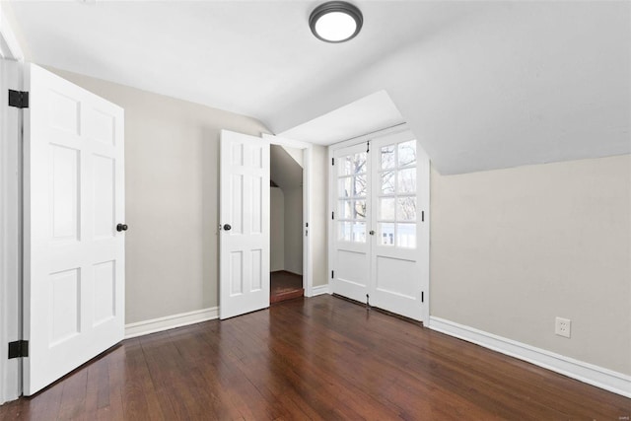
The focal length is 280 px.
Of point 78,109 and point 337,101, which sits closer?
point 78,109

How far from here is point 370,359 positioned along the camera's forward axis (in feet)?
7.05

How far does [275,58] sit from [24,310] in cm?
230

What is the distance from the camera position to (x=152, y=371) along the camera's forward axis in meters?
1.98

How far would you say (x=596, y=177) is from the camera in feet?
6.15

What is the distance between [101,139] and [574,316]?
3.68 metres

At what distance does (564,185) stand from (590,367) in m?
1.21

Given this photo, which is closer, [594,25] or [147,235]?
[594,25]

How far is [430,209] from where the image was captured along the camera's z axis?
280cm

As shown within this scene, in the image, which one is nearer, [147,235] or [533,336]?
[533,336]

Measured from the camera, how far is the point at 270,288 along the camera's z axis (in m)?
3.89

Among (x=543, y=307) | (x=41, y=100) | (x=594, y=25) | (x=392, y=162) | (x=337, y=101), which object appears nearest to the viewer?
(x=594, y=25)

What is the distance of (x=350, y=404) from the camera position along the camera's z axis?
5.35ft

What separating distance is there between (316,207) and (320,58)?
2123 mm

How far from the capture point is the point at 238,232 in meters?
3.11

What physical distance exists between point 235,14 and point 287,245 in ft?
13.1

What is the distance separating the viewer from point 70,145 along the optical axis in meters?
1.96

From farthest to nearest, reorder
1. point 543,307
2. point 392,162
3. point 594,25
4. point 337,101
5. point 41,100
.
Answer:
point 392,162 > point 337,101 > point 543,307 > point 41,100 > point 594,25

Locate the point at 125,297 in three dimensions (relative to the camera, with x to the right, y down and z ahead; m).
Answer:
(-1.68, 0.77, 2.52)

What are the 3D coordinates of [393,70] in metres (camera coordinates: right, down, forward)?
(0.58, -1.04, 2.10)

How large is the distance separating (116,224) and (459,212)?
117 inches

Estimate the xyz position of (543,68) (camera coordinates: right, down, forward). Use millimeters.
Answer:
(1301, -809, 1615)

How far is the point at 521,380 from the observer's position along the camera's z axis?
6.16 feet
